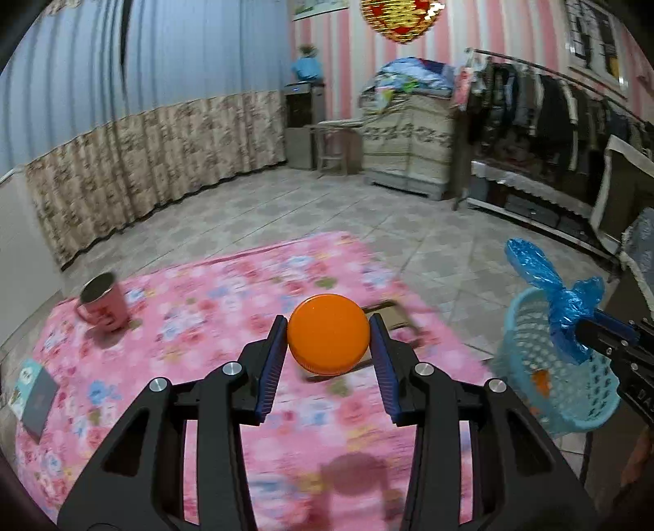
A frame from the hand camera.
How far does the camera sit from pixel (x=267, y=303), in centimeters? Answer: 33.5 cm or so.
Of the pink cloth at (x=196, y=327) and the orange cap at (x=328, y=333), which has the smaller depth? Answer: The orange cap is closer.
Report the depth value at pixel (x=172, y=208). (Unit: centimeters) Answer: Estimated at 197.6 cm.
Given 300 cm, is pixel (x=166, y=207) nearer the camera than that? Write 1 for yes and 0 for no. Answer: 1
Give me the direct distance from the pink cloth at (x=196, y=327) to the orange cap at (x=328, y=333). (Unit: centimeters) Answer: approx 26.1 cm
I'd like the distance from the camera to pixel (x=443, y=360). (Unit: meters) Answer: Its depth is about 0.249 m.
